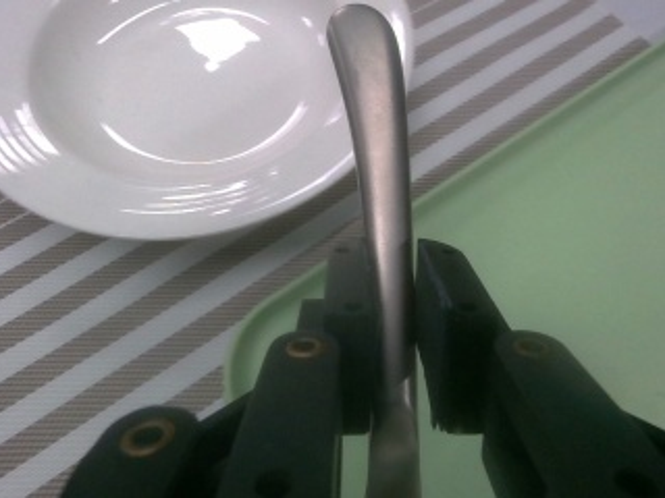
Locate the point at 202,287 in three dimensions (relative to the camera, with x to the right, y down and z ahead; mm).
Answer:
(-56, 17, 200)

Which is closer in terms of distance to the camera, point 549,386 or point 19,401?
point 549,386

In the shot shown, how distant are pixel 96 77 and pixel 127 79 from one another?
15mm

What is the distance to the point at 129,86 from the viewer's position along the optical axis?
23.5 centimetres

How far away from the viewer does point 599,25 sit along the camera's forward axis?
261 mm

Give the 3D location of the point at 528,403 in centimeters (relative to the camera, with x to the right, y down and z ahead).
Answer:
(2.5, 2.0, 5.7)

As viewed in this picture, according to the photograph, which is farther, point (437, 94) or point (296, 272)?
point (437, 94)

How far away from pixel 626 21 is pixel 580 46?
0.133 ft

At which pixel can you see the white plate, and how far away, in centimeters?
(167, 106), 23.1 centimeters

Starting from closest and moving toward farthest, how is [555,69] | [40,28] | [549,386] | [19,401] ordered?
1. [549,386]
2. [19,401]
3. [40,28]
4. [555,69]

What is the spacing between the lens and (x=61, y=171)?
192mm

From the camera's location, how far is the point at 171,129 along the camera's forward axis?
0.742ft

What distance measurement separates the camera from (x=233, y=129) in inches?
8.89

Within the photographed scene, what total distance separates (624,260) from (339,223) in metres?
0.133

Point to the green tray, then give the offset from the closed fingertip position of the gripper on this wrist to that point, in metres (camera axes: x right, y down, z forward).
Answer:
(618, 208), offset (0.125, -0.027, 0.100)

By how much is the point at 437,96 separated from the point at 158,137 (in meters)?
0.144

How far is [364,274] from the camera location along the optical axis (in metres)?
0.083

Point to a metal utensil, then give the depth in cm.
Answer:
(381, 175), 9.7 cm

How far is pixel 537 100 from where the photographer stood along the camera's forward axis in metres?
0.239

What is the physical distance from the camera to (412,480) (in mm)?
85
